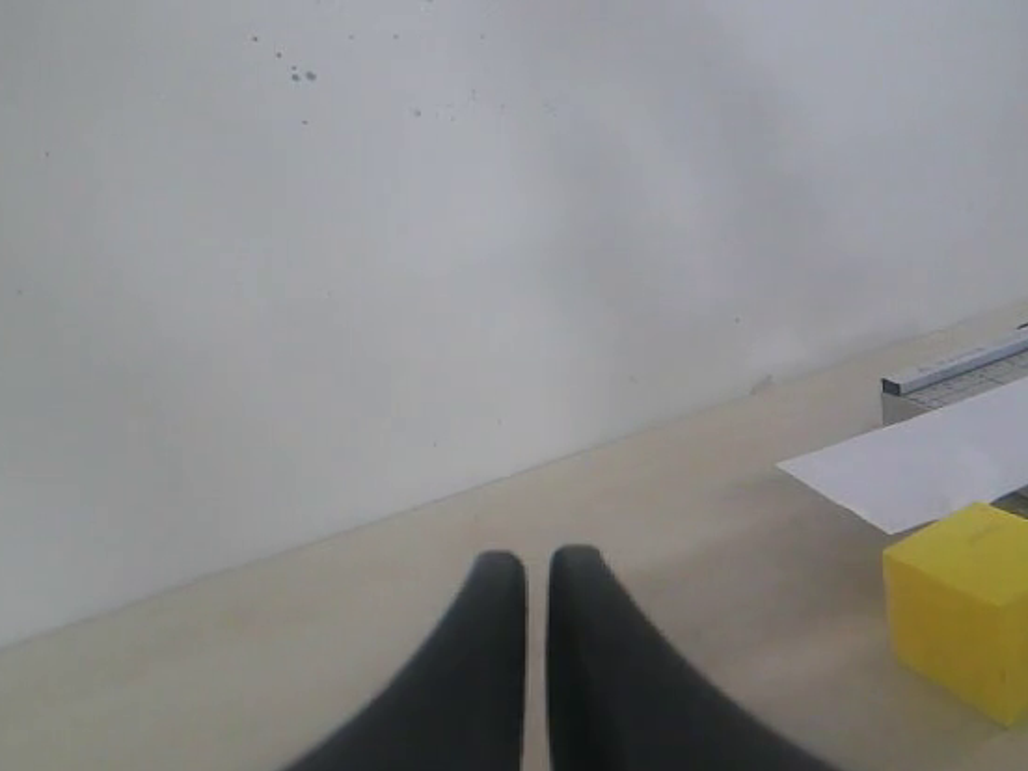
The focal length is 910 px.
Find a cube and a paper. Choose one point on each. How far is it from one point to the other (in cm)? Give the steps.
Cube: at (991, 604), depth ≈ 36.1 cm
Paper: at (987, 438), depth ≈ 51.4 cm
Difference in the image plane ≈ 9.5 cm
Depth difference = 51.4 - 36.1 = 15.3 cm
Straight-line distance = √(difference in the image plane² + depth difference²) = √(9.5² + 15.3²) = 18.0 cm
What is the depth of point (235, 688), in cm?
52.4
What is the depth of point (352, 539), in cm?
67.0
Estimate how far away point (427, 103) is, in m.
0.615
